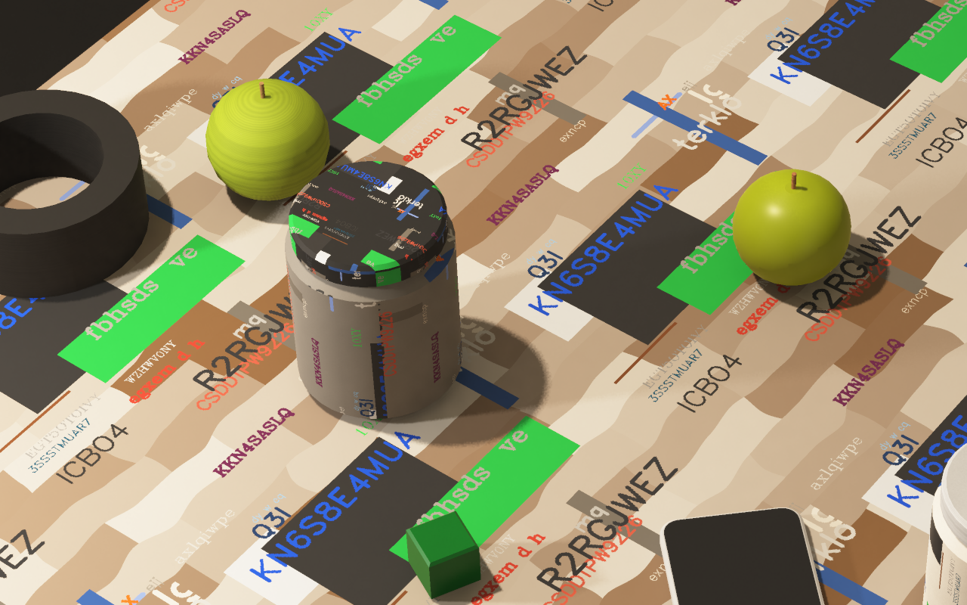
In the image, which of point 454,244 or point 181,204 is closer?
point 454,244

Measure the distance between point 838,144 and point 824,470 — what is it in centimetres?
24.2

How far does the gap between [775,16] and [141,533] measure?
0.513m

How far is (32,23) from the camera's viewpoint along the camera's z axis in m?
3.201

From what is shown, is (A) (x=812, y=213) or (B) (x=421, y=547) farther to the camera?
(A) (x=812, y=213)

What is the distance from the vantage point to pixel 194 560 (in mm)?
1606

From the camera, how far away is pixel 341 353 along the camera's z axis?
1630 millimetres

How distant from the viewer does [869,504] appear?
161.6 cm

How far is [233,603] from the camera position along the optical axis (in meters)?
1.586

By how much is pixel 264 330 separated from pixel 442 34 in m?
0.253

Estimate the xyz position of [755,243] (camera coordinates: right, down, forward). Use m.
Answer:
(0.143, -0.031, 1.693)

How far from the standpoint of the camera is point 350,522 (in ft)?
5.313

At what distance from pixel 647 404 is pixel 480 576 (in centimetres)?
14.4

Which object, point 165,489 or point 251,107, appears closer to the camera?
point 165,489

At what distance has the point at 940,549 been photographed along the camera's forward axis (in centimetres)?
150.1

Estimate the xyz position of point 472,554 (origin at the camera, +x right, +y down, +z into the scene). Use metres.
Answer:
(-0.005, 0.123, 1.573)

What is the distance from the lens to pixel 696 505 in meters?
1.620
